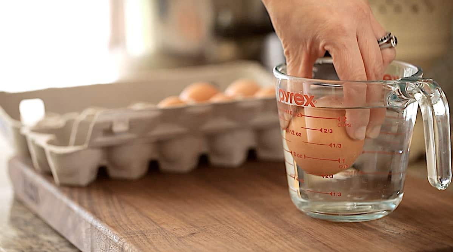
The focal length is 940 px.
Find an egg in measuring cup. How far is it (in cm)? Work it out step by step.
Location: (322, 141)
Edge pixels: (291, 119), (353, 162)
Apparent size = √((353 − 291)² + (162 − 119)²) = 75 px
Real size ≈ 5.2 cm
Distance from the camera = focal length × real size / apparent size = 940 × 5.2 / 75 = 65.2 cm
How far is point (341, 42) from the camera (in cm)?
63.4
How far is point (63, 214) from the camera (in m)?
0.738
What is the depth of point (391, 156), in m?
0.659
